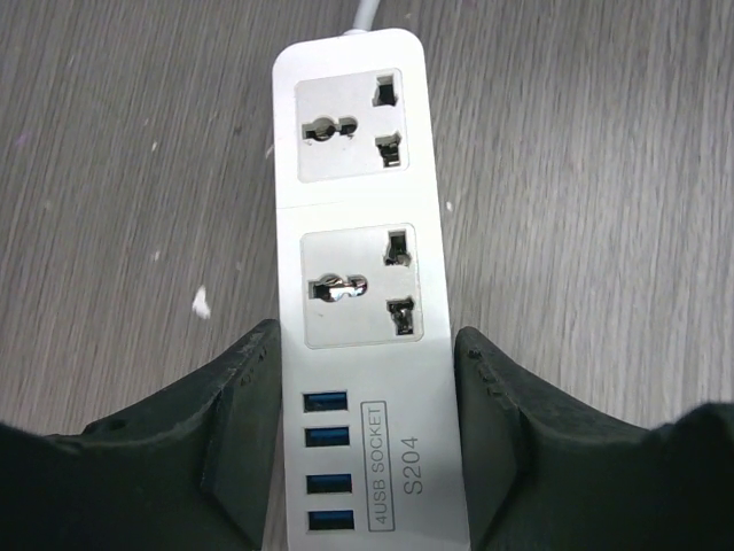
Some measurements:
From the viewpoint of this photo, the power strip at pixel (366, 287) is 14.2 cm away.
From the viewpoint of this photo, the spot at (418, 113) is 14.8 cm away.
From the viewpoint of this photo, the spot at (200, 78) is 20.0 cm away.
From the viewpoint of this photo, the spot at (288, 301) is 14.5 cm away.
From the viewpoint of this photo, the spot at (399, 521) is 13.0 cm away.
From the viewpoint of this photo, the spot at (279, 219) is 14.9 cm away.
